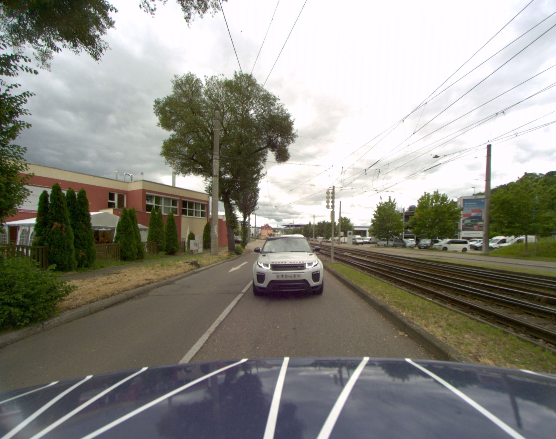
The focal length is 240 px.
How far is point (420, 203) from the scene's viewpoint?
33.0 m

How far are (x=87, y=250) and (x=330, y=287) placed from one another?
1055 centimetres

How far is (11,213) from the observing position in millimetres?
4107

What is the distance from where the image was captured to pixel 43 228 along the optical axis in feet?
31.6

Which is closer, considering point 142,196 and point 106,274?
point 106,274

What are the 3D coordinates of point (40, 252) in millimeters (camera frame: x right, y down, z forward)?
(-9026, 1307, 9307)

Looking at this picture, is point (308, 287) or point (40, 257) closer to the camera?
point (308, 287)

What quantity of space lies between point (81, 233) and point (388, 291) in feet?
40.8

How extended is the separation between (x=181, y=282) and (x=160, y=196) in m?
18.8

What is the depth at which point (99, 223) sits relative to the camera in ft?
51.8

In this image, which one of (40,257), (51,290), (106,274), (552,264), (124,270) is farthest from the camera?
(552,264)

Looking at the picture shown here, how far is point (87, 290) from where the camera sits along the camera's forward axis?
6.78 metres

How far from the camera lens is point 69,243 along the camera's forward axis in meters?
9.85

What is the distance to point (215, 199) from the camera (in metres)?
17.6

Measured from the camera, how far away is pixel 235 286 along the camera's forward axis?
27.2ft

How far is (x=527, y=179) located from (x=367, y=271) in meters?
21.9

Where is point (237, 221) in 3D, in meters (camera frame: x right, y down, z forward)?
(-3.51, 0.19, 20.88)

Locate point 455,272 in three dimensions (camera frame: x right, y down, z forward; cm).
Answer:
(908, 274, 1151)

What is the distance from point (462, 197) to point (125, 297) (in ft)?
213

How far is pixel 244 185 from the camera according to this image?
2050 cm

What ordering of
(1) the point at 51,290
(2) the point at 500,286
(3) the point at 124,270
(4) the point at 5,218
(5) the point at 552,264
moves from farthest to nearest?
(5) the point at 552,264
(3) the point at 124,270
(2) the point at 500,286
(1) the point at 51,290
(4) the point at 5,218

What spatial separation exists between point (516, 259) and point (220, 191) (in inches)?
1040
